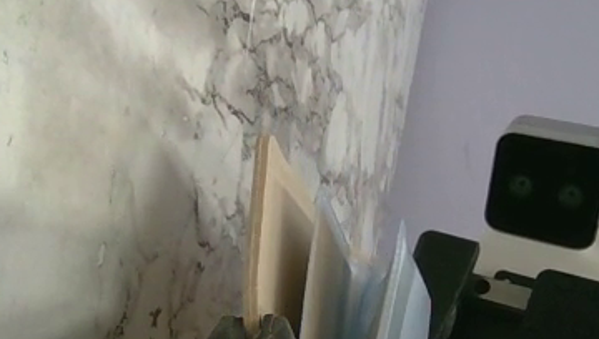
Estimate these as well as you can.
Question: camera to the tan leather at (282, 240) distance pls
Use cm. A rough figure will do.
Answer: Roughly 16 cm

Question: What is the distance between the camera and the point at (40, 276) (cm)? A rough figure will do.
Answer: Roughly 12 cm

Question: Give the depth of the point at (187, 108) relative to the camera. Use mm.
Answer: Roughly 179 mm

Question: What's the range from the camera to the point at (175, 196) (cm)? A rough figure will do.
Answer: Roughly 18 cm

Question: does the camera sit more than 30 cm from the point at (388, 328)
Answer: No

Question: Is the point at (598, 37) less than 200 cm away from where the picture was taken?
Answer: Yes

